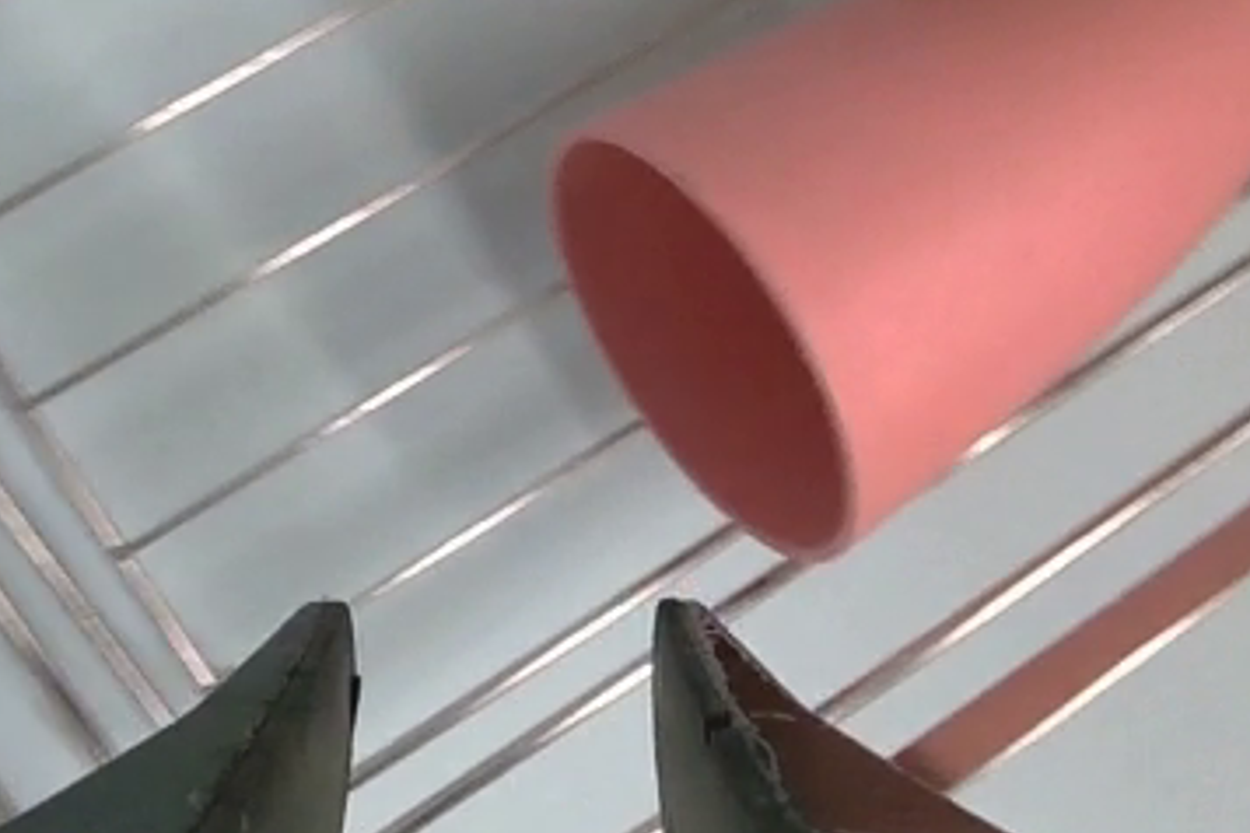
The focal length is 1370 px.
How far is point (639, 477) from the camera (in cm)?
28.1
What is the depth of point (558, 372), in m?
0.28
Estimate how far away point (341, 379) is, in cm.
26.4
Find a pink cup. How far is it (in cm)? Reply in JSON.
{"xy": [849, 239], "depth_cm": 18.9}
